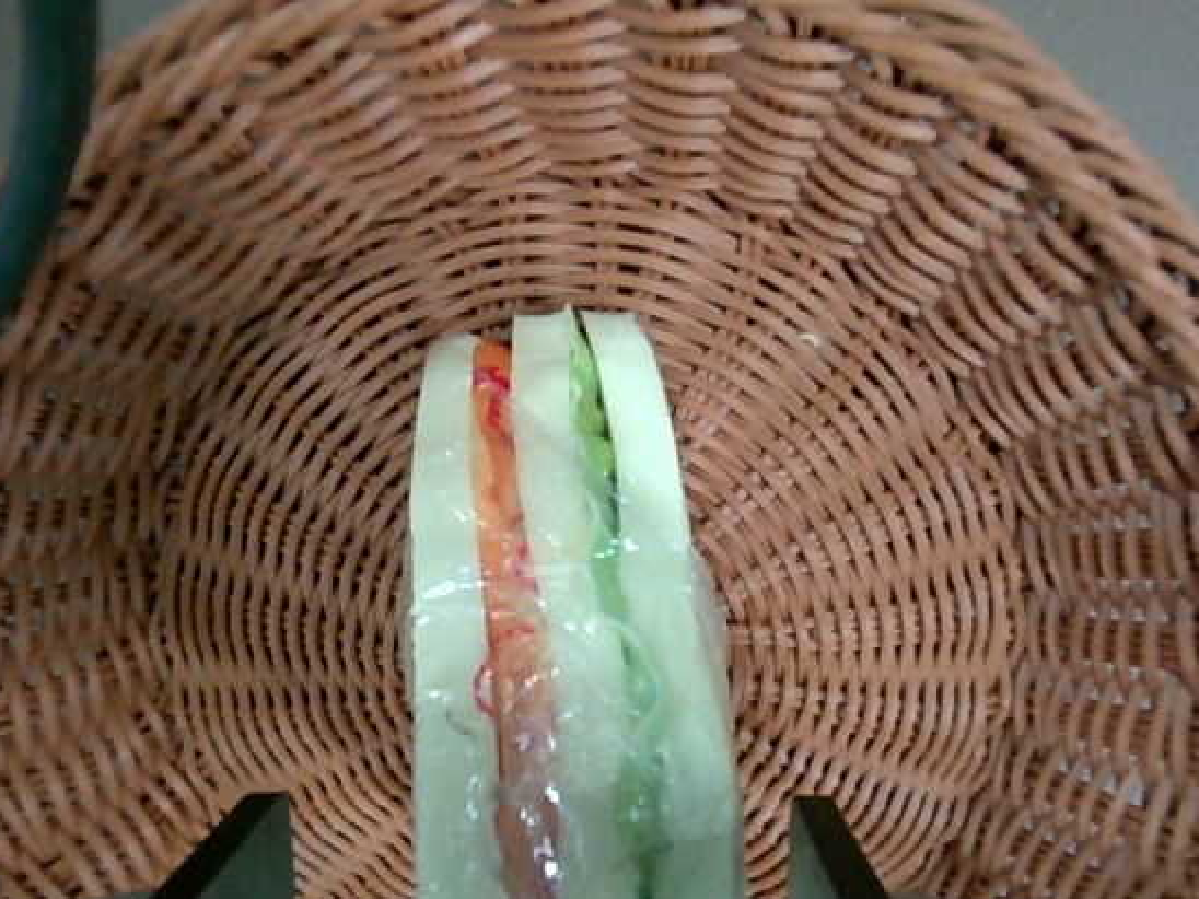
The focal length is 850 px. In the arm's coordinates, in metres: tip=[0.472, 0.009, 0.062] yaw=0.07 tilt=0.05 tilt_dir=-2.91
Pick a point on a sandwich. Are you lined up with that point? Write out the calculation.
Sandwich: pixel (559, 725)
Where the gripper would land: (547, 808)
Gap right in the image ≈ 0.006 m
Gap up in the image ≈ 0.029 m
Image right, in the arm's axes = (cos(yaw), sin(yaw)) = (cos(0.07), sin(0.07)) = (0.998, 0.070)
Image up, in the arm's axes = (-sin(yaw), cos(yaw)) = (-0.070, 0.998)
Move = gap right × image right + gap up × image up = 0.006 × (0.998, 0.070) + 0.029 × (-0.070, 0.998) = (0.004, 0.029) m
New position = tip + move = (0.472, 0.009) + (0.004, 0.029) = (0.476, 0.038) m
Distance to move = √(0.004² + 0.029²) = 0.029 m
Lined up (within 0.02 m)? 0.029 ≥ 0.02, so no
